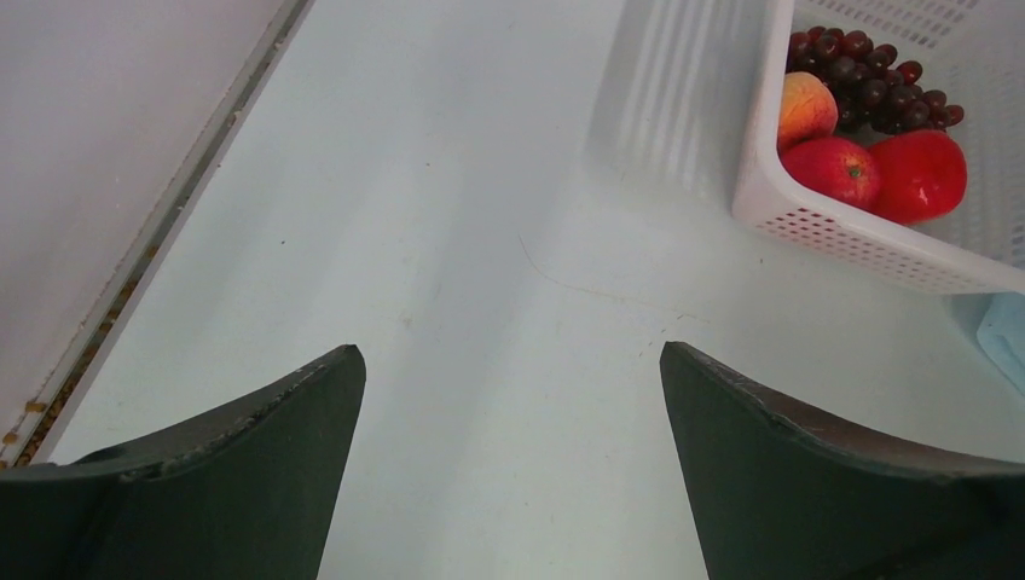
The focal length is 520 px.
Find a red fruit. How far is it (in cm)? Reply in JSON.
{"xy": [920, 157], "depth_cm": 39.7}
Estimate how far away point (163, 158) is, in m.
0.383
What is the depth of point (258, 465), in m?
0.089
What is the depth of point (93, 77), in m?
0.317
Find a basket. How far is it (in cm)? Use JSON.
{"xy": [959, 254], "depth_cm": 33.8}
